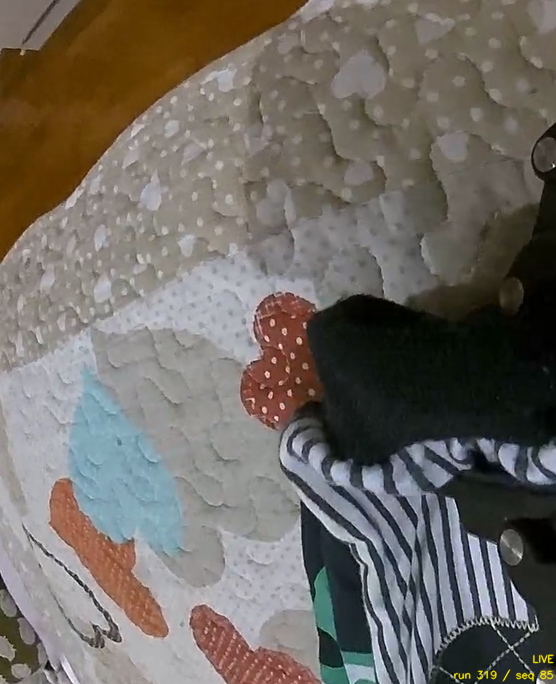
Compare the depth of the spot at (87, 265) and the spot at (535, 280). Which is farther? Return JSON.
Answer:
{"result": "spot at (87, 265)"}
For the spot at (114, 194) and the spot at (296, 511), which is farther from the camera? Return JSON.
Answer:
{"result": "spot at (114, 194)"}
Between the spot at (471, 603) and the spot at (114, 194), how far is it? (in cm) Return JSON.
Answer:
{"result_cm": 20.7}
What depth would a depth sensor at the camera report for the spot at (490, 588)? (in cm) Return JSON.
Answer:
{"result_cm": 10.7}
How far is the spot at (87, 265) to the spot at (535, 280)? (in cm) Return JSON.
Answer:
{"result_cm": 18.3}
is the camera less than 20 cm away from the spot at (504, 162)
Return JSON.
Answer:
{"result": true}
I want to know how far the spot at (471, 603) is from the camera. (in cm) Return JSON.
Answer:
{"result_cm": 11.0}
